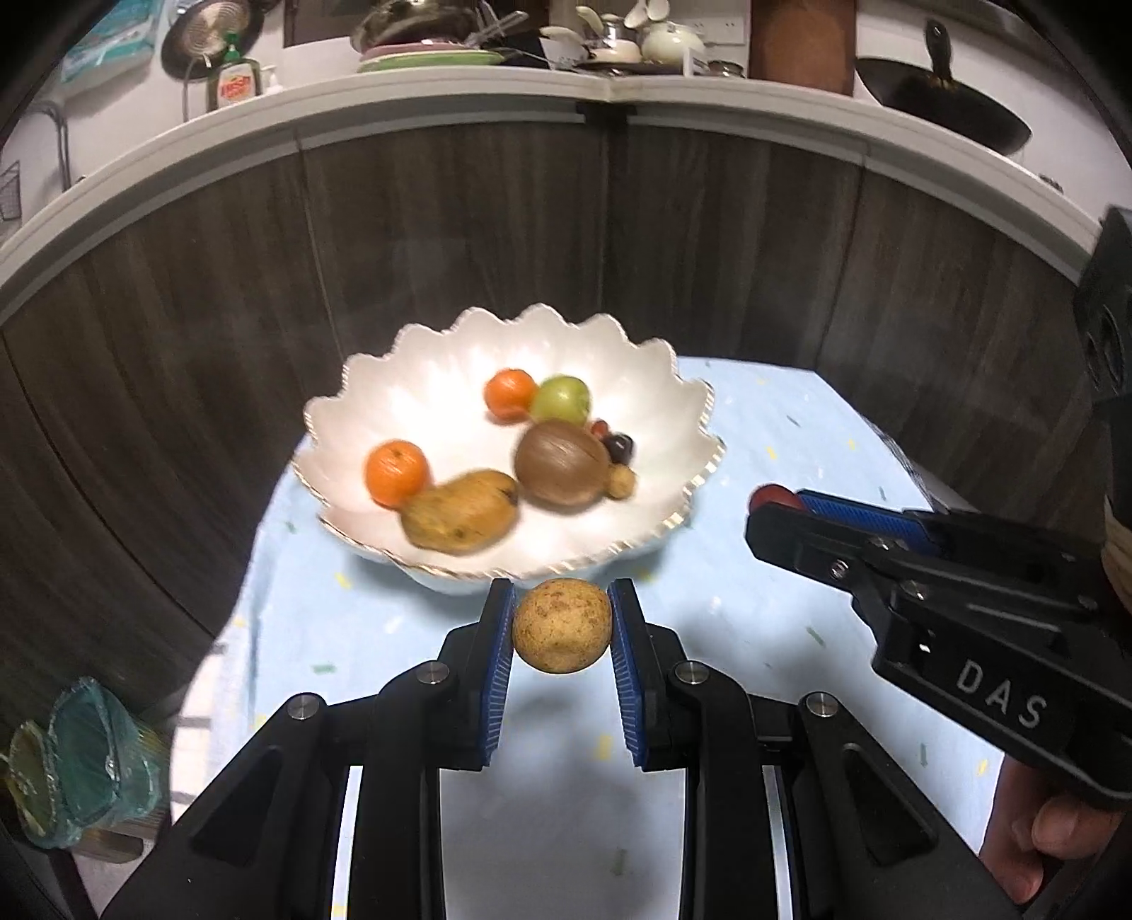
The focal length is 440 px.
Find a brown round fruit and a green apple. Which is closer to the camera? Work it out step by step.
Brown round fruit: pixel (559, 461), depth ≈ 26.5 cm
Green apple: pixel (564, 397), depth ≈ 31.6 cm
Comparison: 26.5 < 31.6
Answer: brown round fruit
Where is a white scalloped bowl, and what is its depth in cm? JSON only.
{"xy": [422, 394], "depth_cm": 35.5}
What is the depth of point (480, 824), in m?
0.16
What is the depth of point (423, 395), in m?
0.35
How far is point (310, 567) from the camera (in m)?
0.25
